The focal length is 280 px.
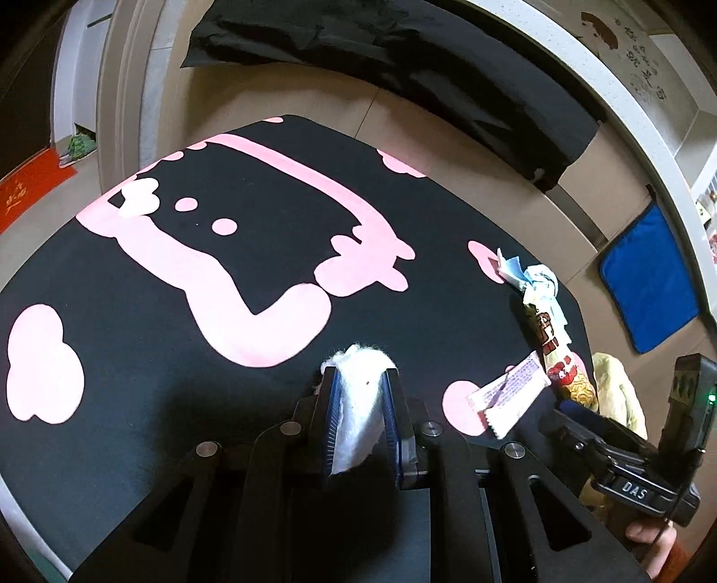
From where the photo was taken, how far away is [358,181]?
28.8cm

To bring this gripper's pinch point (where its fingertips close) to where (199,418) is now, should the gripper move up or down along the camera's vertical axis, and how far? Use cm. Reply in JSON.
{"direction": "down", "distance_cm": 2.1}

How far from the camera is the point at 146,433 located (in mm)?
90

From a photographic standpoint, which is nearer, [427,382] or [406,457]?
[406,457]

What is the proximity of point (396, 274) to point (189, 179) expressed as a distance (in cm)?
20.4

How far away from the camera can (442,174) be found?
367mm

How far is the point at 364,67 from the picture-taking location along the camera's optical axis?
0.273 meters

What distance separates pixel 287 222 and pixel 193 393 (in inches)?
5.74

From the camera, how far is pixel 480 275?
274 mm

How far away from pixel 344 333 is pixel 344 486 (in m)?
0.090

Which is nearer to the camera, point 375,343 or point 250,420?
point 250,420

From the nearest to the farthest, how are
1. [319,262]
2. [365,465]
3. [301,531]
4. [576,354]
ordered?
[301,531], [365,465], [319,262], [576,354]

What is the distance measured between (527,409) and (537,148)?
12.45 inches

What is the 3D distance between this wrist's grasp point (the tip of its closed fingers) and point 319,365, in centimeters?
2.9

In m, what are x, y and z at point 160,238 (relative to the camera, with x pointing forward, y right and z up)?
(0.151, -0.138, 0.045)

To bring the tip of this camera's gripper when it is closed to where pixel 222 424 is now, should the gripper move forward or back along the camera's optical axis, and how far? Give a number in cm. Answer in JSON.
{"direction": "back", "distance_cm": 1.9}

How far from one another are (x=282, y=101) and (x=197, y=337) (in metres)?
0.423

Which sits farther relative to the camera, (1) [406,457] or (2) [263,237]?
(2) [263,237]

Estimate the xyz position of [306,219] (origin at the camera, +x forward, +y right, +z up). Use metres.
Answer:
(0.217, -0.044, 0.069)

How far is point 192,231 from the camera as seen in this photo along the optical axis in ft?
0.545

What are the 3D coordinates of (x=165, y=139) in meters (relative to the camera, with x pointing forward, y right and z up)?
(0.453, -0.468, 0.394)

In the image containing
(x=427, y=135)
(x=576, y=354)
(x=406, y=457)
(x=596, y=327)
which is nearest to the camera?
(x=406, y=457)

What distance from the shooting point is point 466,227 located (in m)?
0.329

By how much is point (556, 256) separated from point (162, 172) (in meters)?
0.550

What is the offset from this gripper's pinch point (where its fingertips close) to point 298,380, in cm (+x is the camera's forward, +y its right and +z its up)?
(0.9, -3.2, -0.6)

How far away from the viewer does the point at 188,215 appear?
0.565 ft

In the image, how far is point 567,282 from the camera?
0.396 meters
